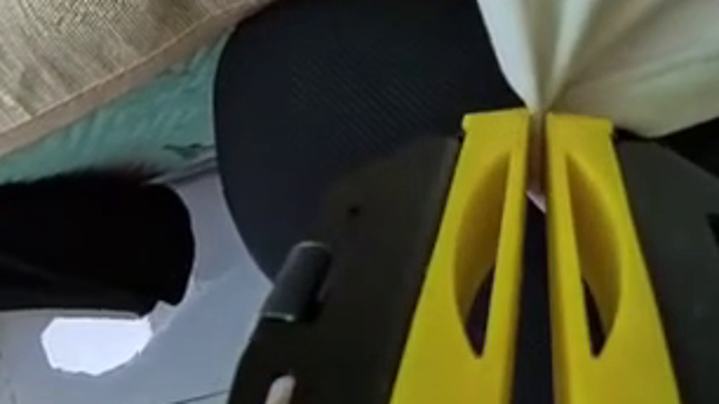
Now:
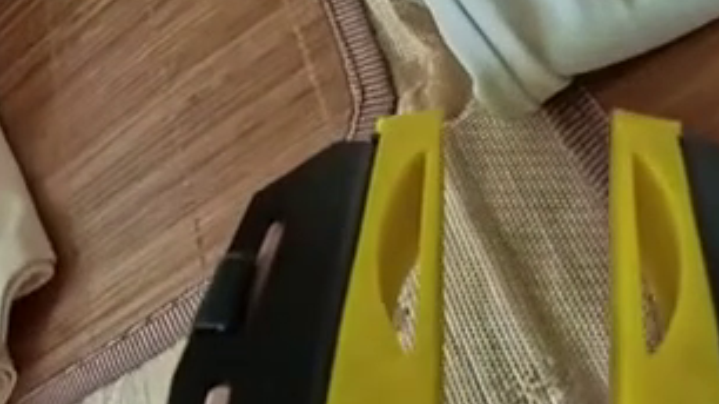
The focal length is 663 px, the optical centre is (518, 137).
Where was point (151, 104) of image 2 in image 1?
out of view
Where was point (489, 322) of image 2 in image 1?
out of view
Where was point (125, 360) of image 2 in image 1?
out of view
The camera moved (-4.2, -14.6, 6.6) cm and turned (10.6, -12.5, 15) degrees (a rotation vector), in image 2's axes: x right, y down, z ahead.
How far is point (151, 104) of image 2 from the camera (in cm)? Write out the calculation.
Match in image 1: out of view, so can't triangulate
Depth ~ 23.9 cm
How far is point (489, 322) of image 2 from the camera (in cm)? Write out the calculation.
Match in image 1: out of view, so can't triangulate
Depth ~ 16.3 cm
